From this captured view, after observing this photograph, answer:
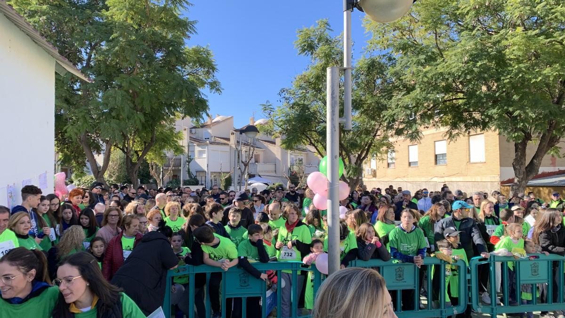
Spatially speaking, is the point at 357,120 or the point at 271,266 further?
the point at 357,120

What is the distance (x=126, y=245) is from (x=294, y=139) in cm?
1225

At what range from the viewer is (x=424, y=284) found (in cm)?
674

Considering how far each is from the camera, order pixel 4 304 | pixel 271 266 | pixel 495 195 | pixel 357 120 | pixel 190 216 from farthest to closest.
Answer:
pixel 357 120, pixel 495 195, pixel 190 216, pixel 271 266, pixel 4 304

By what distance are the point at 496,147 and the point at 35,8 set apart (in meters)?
24.0

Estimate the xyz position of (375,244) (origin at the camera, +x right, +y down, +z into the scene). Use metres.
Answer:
(1.24, 1.13, 5.30)

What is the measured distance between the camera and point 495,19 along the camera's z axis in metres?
15.4

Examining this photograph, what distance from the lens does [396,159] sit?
105 ft

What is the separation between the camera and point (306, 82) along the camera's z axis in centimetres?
1748

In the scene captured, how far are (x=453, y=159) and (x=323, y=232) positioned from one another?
892 inches

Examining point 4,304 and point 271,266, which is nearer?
point 4,304

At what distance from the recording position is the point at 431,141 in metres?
28.5

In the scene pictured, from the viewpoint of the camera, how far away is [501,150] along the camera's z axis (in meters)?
23.5

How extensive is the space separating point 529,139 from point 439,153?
12.1 meters

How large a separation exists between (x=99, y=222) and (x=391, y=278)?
17.3 feet

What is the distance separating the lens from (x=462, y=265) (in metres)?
5.44

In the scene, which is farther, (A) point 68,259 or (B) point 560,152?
(B) point 560,152

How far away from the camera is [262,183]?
36562 millimetres

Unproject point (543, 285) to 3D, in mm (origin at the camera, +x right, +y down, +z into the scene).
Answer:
(3875, 1873, 5945)

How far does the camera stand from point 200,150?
54531 millimetres

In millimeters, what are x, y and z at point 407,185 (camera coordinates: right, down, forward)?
(9500, 2032, 30328)

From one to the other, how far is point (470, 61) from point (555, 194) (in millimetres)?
4947

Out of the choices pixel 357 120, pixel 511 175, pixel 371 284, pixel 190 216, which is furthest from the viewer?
pixel 511 175
